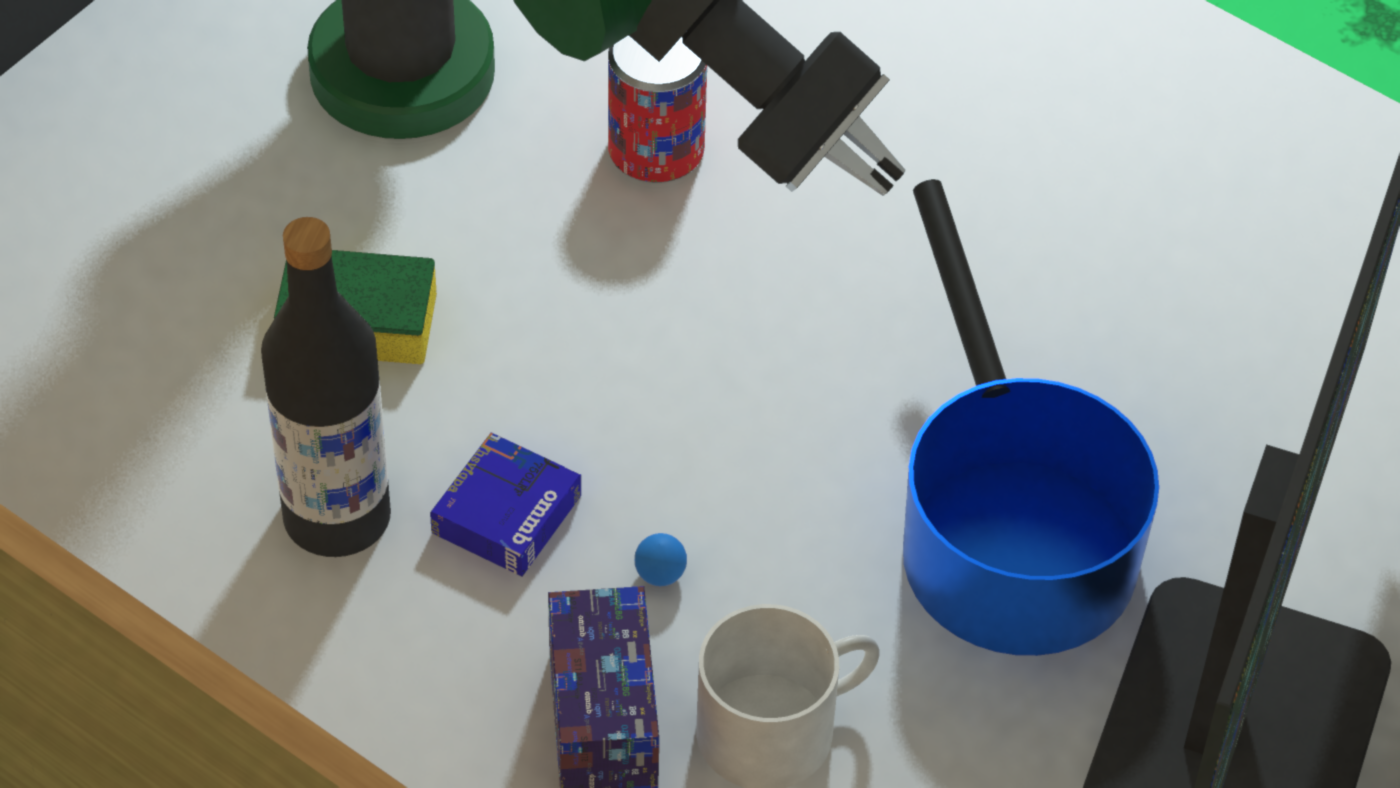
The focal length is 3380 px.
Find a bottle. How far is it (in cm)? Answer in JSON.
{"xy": [325, 406], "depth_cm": 221.9}
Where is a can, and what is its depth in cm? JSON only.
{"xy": [655, 111], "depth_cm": 250.4}
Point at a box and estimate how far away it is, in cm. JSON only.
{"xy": [603, 689], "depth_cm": 220.0}
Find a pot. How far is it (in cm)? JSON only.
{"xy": [1020, 492], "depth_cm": 239.6}
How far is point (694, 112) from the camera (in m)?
2.524
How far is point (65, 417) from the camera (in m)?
2.424
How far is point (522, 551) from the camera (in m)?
2.328
